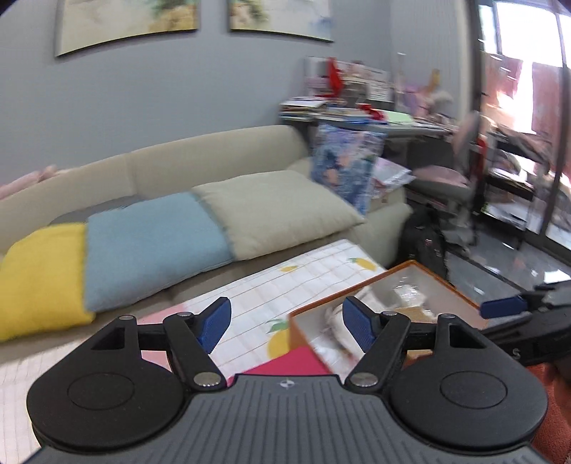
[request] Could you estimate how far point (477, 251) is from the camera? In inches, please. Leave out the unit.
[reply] 56.9
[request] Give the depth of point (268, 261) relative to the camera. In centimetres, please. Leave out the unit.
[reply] 74.6
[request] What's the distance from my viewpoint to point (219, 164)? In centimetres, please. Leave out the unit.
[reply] 127.6
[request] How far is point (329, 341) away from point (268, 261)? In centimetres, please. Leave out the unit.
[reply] 35.9
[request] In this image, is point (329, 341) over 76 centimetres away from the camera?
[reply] no
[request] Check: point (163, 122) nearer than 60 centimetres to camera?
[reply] no
